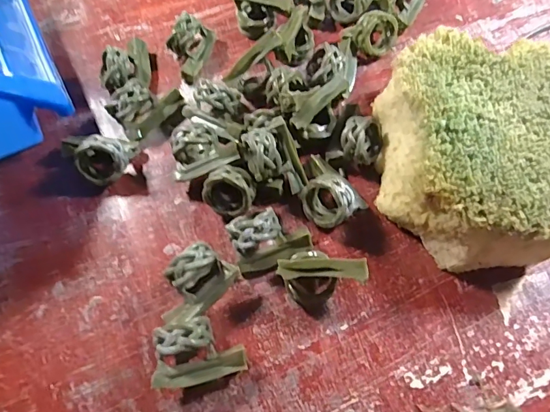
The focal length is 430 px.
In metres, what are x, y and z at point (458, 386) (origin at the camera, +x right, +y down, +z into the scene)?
(0.080, 0.079, 0.185)

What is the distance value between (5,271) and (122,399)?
0.09 metres

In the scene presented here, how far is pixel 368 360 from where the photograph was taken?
7.51 inches

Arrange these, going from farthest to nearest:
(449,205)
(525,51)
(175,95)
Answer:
(175,95) → (525,51) → (449,205)

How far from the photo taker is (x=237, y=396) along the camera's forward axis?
0.19 m

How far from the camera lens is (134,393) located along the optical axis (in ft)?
0.62

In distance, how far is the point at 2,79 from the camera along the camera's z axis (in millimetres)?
197

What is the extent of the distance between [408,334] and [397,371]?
0.055 feet

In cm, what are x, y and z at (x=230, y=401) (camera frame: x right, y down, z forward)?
(-1.9, 8.4, 18.6)

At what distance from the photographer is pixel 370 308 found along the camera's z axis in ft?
0.66

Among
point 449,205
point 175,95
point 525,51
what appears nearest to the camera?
point 449,205

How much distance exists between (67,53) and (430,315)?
0.850 feet

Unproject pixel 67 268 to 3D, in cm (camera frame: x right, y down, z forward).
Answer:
(-10.1, 3.1, 21.4)

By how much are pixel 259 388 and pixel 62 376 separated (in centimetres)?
8.7

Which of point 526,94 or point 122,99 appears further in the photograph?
point 122,99

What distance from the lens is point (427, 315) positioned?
198 mm

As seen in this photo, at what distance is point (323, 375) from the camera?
18.9 centimetres

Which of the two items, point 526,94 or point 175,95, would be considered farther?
point 175,95

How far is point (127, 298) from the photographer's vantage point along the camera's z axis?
0.21m

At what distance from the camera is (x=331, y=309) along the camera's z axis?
201 millimetres

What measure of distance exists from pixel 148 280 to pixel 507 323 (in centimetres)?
17.1

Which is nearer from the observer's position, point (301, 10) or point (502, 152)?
point (502, 152)

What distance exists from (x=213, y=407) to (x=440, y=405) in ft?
0.32
